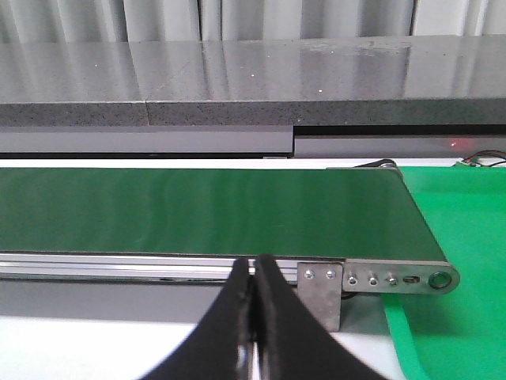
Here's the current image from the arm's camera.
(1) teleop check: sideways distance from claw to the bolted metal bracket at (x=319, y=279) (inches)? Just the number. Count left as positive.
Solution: -1.9
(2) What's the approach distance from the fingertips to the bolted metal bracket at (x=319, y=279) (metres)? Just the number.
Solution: 0.151
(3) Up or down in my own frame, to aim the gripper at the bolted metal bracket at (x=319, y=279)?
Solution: down
